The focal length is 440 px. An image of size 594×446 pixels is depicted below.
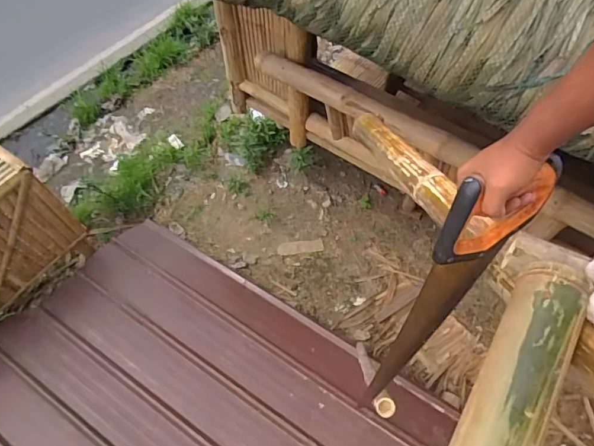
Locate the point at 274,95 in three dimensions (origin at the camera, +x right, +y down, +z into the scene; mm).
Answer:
(-123, -697, 2408)

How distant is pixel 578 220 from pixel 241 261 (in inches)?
75.60

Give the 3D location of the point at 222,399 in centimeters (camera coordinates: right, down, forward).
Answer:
(-35.1, 82.9, 207.0)

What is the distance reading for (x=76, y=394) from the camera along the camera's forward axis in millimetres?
2050

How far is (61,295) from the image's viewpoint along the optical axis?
242.0 cm

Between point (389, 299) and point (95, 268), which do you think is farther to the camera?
point (389, 299)

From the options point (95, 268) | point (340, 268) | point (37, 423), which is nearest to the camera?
point (37, 423)

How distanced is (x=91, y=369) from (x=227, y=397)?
0.691 meters

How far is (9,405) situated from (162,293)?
2.671 feet

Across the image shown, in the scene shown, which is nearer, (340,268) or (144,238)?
(144,238)

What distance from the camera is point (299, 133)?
233.3 centimetres

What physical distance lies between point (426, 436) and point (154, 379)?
1.303m

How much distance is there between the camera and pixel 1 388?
204.8 cm

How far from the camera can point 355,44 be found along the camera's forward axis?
1066 millimetres

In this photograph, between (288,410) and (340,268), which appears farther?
(340,268)

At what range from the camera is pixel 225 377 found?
2.132 meters

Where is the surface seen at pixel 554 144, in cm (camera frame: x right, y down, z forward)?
(26.9, -8.2, 46.1)

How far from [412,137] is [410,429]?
1339 mm

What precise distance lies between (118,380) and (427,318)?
1869 mm

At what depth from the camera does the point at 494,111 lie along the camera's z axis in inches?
38.25

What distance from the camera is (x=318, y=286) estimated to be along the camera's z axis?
2.797 metres

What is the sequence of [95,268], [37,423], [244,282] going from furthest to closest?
[244,282], [95,268], [37,423]

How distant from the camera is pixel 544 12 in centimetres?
86.1
